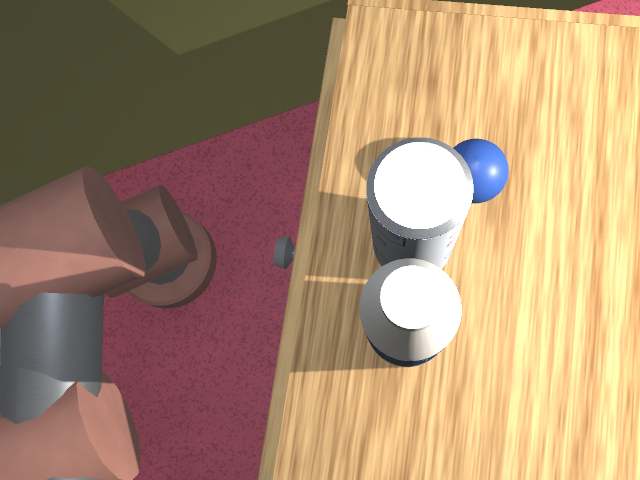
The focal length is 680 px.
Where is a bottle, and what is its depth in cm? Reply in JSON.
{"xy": [409, 311], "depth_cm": 31.6}
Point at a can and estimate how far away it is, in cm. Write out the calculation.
Position in the image: (418, 200)
Edges: (367, 199), (470, 204)
Span in the image = sqrt((470 - 367)**2 + (204 - 199)**2) = 103 px
Actual span ~ 5.0 cm
Distance from the camera = focal length * actual span / span in the image = 680 * 5.0 / 103 = 33.0 cm
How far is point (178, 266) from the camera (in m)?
0.718
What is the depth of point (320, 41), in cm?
186.1
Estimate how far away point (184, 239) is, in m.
0.718
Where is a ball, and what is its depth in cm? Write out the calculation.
Position in the image: (484, 167)
Edges: (475, 139), (493, 196)
Span in the image = sqrt((493 - 475)**2 + (196 - 139)**2) = 60 px
Actual span ~ 3.9 cm
Distance from the camera = focal length * actual span / span in the image = 680 * 3.9 / 60 = 44.2 cm
